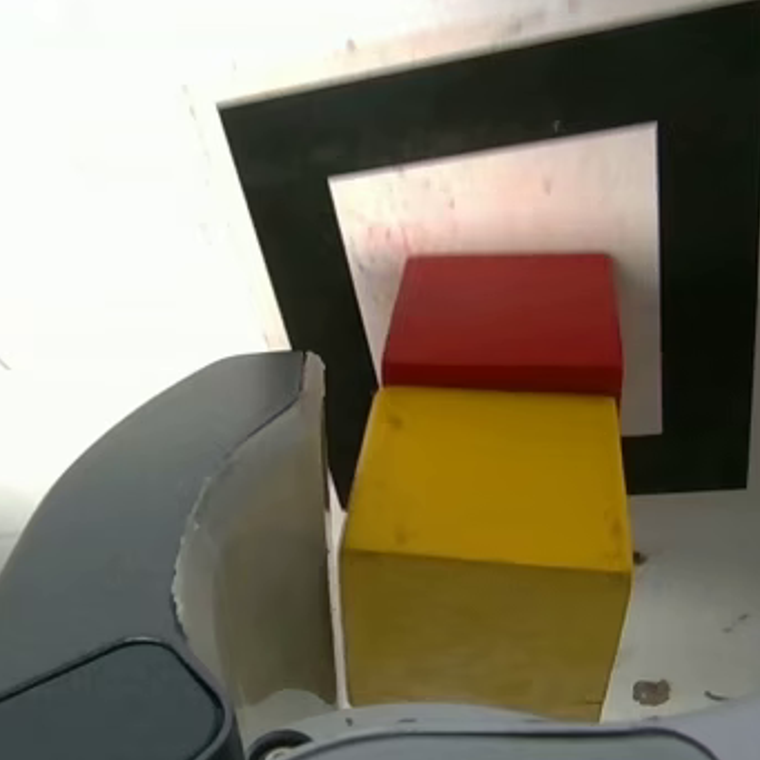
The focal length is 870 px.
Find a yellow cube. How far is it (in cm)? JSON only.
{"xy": [484, 562], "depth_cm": 12.1}
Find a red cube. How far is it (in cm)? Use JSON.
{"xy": [480, 319], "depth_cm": 15.9}
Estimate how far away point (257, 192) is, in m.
0.178
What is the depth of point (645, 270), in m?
0.173
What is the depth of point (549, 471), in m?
0.132
